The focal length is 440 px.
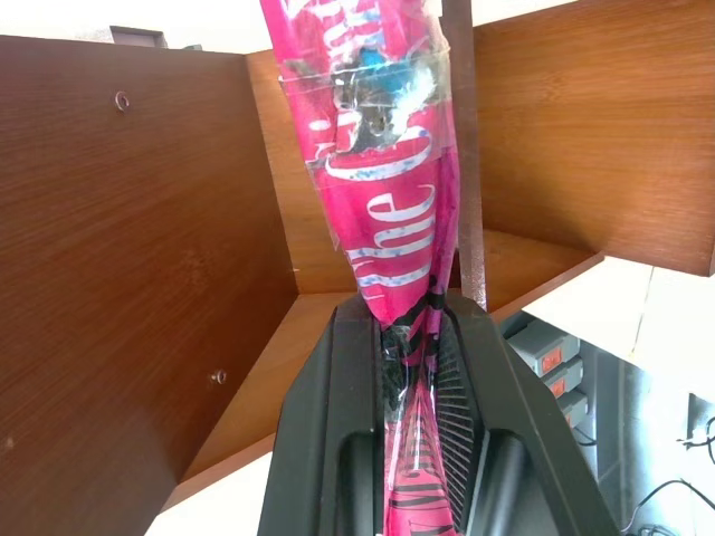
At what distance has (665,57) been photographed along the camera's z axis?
0.849 feet

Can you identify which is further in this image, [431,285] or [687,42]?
[687,42]

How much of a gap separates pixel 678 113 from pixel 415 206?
285 millimetres

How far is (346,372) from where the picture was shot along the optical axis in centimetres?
6.8

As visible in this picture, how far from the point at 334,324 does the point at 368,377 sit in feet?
0.048

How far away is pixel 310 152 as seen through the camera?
0.215 ft

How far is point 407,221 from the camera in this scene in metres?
0.066

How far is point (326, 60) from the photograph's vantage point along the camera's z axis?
6.0 cm

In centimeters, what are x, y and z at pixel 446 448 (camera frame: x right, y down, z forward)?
(1.6, 3.3, 8.1)

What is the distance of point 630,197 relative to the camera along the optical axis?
303 millimetres

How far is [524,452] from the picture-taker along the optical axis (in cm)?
5.9

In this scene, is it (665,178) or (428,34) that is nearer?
(428,34)

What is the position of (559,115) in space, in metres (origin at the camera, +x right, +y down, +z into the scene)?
(0.151, -0.116, 0.328)

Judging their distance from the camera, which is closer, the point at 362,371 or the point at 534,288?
the point at 362,371

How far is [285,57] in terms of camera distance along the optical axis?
0.204 feet

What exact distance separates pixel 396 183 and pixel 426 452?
56 mm

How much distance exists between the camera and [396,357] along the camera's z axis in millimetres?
82

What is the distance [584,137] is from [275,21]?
31.6 cm

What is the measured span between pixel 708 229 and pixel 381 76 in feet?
0.985

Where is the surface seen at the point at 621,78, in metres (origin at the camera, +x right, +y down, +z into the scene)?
(0.171, -0.124, 0.283)

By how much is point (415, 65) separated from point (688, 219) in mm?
297
